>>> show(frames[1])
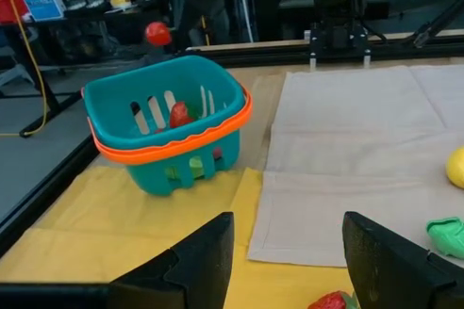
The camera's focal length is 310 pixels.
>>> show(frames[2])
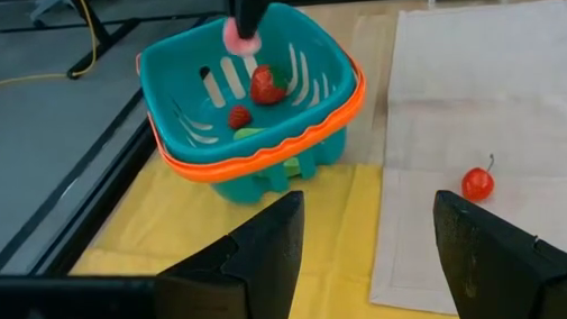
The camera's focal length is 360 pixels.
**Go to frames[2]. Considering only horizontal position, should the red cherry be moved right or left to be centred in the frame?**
left

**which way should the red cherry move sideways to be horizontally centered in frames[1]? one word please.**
right

